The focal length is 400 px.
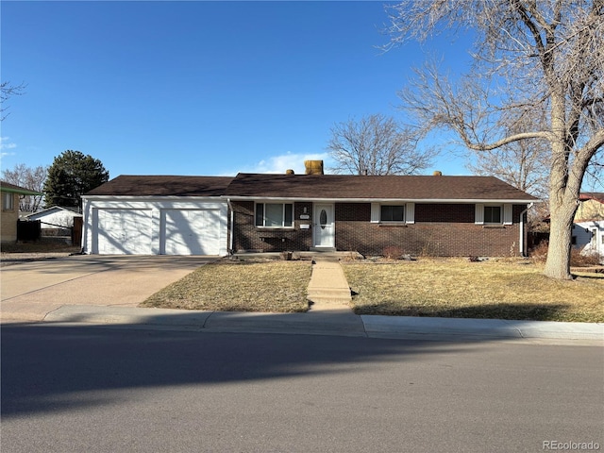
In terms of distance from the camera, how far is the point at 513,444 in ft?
11.1

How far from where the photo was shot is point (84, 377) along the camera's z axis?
464 centimetres

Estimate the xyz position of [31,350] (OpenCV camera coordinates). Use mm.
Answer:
(-3812, 1750, 5648)

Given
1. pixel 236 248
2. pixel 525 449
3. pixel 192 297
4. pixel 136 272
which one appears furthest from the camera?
pixel 236 248

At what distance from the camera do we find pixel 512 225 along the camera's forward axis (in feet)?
61.3

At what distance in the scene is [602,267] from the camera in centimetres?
1565

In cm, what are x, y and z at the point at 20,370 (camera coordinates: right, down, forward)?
(-340, 174, 484)

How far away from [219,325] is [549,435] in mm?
5358

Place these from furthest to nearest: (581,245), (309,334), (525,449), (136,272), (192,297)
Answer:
(581,245), (136,272), (192,297), (309,334), (525,449)

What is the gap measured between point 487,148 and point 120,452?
41.2ft

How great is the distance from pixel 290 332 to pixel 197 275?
20.3 feet

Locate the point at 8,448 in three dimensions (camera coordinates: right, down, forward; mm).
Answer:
(-2298, 1737, 3131)

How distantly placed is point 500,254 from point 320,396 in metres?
16.9

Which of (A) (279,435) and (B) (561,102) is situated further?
(B) (561,102)

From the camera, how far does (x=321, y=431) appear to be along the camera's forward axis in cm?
351

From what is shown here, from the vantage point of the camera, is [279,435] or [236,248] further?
[236,248]

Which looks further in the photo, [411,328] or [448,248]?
[448,248]

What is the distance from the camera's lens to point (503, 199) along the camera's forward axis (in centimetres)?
1816

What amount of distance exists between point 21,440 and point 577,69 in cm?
1142

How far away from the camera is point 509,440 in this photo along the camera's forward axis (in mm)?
3451

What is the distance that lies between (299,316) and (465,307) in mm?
3812

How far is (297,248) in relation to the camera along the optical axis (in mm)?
18594

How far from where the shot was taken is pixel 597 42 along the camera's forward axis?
850 centimetres
